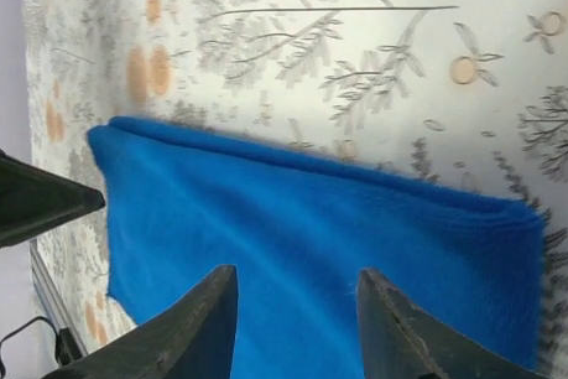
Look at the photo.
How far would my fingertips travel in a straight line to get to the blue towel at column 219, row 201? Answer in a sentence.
From the fingertips, the distance to the blue towel at column 219, row 201 comes to 13.8 cm.

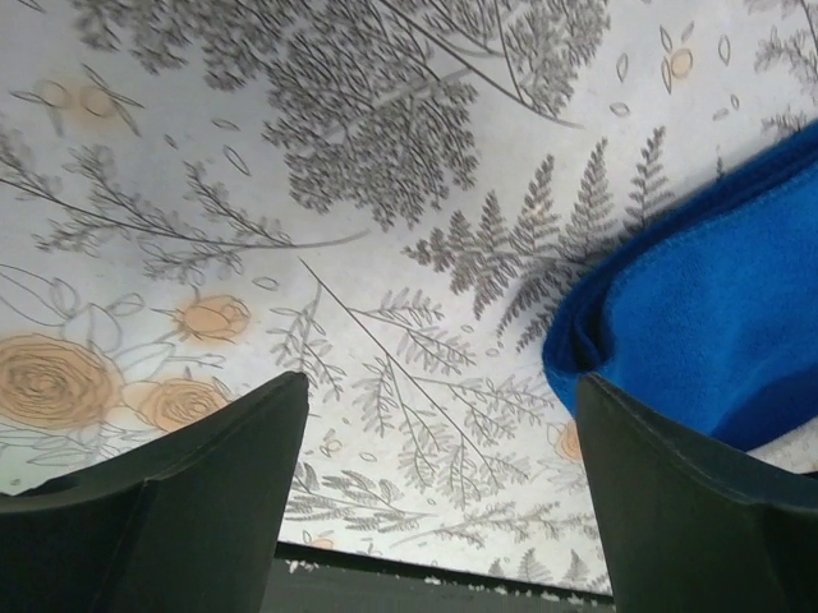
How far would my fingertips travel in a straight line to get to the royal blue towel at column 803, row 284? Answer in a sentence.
From the fingertips, the distance to the royal blue towel at column 803, row 284 comes to 15.8 cm.

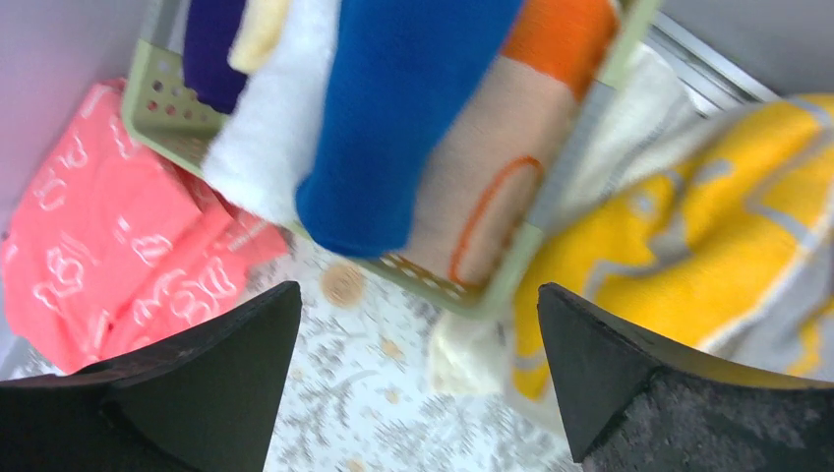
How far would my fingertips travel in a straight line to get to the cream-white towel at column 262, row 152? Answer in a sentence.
From the fingertips, the distance to the cream-white towel at column 262, row 152 comes to 15.8 cm.

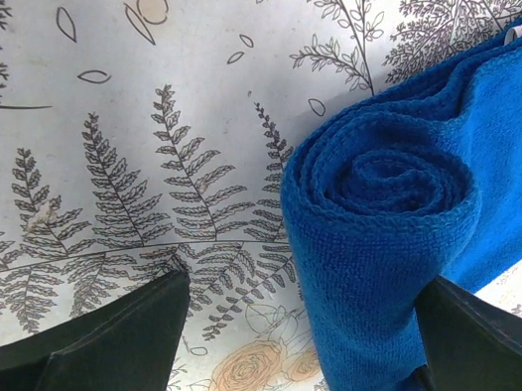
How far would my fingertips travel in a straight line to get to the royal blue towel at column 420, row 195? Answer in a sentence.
From the fingertips, the distance to the royal blue towel at column 420, row 195 comes to 5.0 cm.

